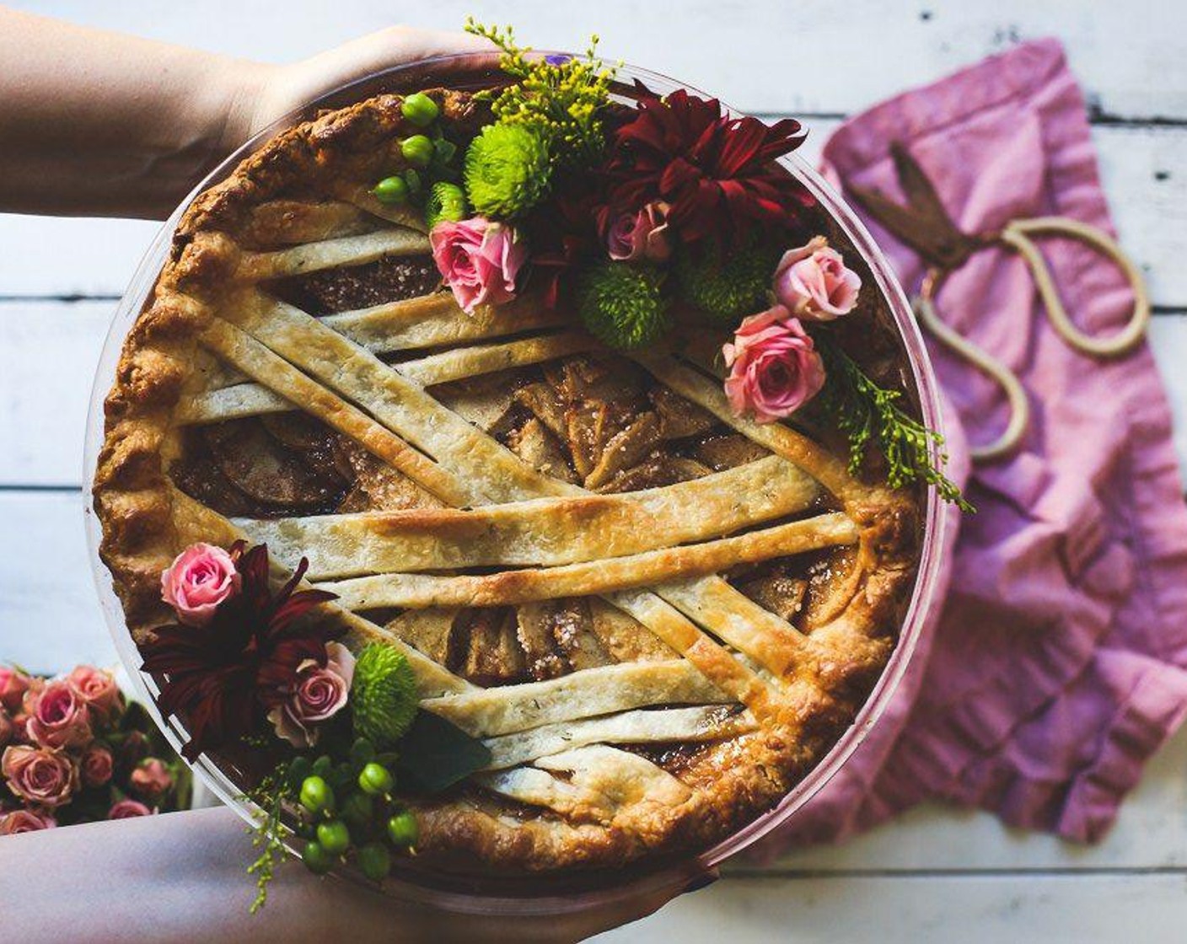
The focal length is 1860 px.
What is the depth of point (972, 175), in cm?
77.6
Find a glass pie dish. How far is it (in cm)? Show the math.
Pixel: (561, 882)
Edges: (276, 127), (733, 851)
Span in pixels = sqrt((733 - 276)^2 + (851 - 127)^2) = 856 px
Physical span ≈ 28.1 cm
Distance from the camera = focal length * physical span / span in pixels = 1860 * 28.1 / 856 = 61.1 cm
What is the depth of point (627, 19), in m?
0.780
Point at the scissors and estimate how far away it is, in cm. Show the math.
Pixel: (958, 250)
Edges: (851, 186), (1122, 355)
Span in pixels = sqrt((1122 - 851)^2 + (355 - 186)^2) = 319 px
Physical span ≈ 13.2 cm
Distance from the camera = focal length * physical span / span in pixels = 1860 * 13.2 / 319 = 77.0 cm
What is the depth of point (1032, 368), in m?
0.773
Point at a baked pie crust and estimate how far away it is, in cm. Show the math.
Pixel: (503, 513)
Edges: (165, 276), (829, 745)
Span in pixels = sqrt((829 - 165)^2 + (745 - 276)^2) = 813 px
Physical span ≈ 26.1 cm
Distance from the camera = focal length * physical span / span in pixels = 1860 * 26.1 / 813 = 59.7 cm
